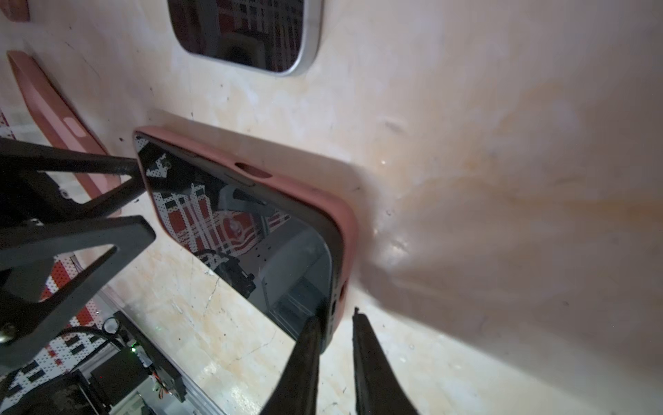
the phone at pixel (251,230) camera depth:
0.10 m.
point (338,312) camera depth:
0.10 m.
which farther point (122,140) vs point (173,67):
Point (122,140).
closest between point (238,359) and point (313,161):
Point (313,161).
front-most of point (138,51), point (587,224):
Point (587,224).
